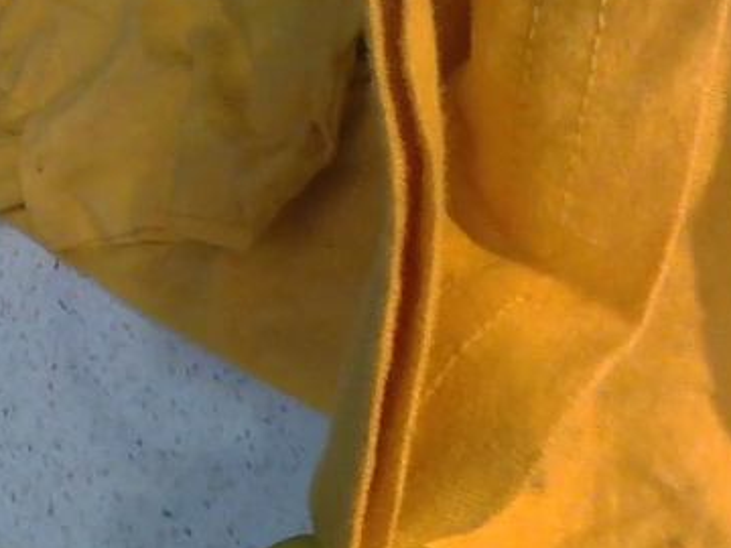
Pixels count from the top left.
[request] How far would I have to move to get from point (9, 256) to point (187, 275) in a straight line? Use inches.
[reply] 4.8
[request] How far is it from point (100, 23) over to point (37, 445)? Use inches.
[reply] 7.1
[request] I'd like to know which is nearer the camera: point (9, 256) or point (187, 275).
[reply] point (187, 275)
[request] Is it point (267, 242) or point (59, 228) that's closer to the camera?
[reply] point (267, 242)
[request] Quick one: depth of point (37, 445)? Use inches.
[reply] 12.9
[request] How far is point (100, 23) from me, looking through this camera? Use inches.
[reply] 12.8
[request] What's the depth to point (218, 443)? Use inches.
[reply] 10.9
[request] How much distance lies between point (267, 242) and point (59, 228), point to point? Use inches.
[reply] 4.1
